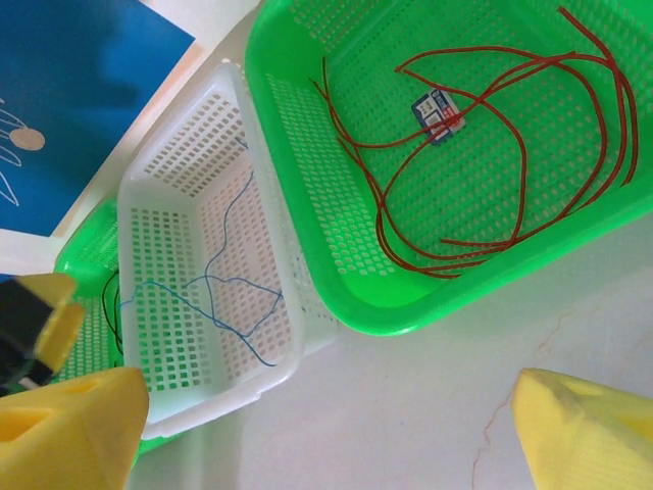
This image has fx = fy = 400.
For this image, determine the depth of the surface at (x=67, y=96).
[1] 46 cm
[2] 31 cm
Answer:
[1]
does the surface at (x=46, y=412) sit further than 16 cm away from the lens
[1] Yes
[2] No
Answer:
[2]
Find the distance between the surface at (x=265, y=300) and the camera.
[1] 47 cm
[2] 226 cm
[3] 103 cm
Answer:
[1]
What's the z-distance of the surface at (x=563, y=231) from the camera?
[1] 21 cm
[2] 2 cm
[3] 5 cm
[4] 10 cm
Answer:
[1]
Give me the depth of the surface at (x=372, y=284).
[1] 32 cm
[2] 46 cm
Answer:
[1]
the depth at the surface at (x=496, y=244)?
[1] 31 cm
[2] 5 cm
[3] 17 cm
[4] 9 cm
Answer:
[1]
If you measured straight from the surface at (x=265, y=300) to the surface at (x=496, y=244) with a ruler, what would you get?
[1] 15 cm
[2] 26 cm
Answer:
[2]
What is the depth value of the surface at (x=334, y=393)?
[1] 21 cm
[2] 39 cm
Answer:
[2]
